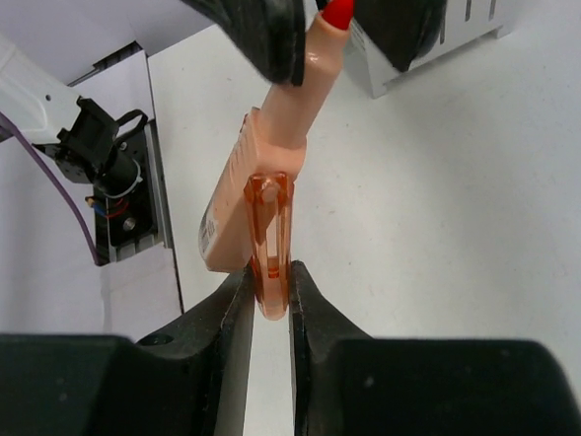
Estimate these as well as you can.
Prompt: The spot at pixel column 386, row 286 — depth? Answer in mm. Roughly is fine. Leave out the unit.
Response: 394

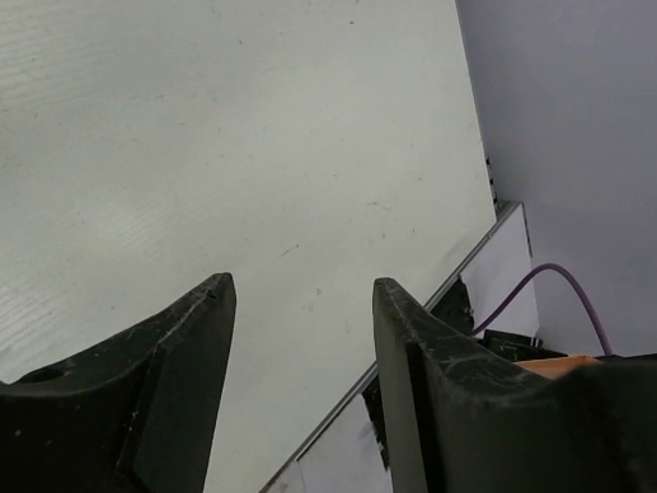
Prompt: The spot at pixel column 271, row 358 — depth? Answer in mm. Roughly is fine. Leave out the unit.
Response: 392

